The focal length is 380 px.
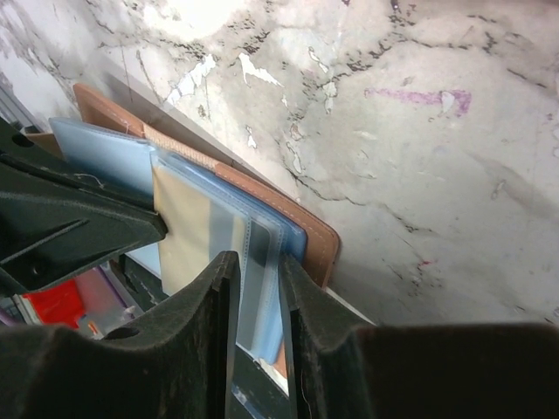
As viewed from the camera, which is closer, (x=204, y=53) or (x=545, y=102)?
(x=545, y=102)

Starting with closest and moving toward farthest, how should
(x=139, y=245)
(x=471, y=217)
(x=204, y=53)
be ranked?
1. (x=471, y=217)
2. (x=204, y=53)
3. (x=139, y=245)

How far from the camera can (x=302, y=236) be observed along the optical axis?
138mm

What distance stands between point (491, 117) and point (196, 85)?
4.36 inches

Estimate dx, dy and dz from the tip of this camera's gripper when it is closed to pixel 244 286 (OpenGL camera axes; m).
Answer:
(-0.008, -0.015, -0.021)

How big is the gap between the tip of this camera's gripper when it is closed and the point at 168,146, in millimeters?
66

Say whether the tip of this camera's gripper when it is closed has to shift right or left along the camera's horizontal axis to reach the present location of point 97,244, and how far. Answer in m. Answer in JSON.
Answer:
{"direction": "left", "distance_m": 0.083}

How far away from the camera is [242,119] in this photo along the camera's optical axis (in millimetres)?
140

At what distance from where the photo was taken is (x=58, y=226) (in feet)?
0.59

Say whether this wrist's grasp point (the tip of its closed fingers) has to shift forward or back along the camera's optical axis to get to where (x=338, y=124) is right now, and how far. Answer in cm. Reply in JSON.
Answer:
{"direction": "back", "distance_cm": 3.9}

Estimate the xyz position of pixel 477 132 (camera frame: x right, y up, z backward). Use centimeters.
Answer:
(4.3, 1.7, -8.3)

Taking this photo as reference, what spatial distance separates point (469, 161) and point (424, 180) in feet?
0.04

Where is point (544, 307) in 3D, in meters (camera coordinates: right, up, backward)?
(0.062, -0.023, -0.089)

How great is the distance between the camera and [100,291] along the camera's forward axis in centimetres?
53.2

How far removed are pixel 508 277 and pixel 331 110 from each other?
0.207 ft

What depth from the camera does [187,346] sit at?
0.07 m

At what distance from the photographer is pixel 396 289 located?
12.1 centimetres

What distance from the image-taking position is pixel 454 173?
0.298ft

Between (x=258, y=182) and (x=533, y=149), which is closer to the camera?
(x=533, y=149)

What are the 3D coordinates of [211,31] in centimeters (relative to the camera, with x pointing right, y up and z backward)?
(-2.4, 6.2, -13.1)

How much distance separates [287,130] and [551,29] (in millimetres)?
74

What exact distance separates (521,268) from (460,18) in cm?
5.7

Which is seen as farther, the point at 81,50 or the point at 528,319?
the point at 81,50

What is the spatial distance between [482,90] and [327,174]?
0.05 meters

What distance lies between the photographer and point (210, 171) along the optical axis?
15.8 centimetres

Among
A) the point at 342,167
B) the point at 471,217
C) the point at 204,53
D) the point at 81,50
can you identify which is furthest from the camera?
the point at 81,50

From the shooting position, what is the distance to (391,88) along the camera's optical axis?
93 millimetres
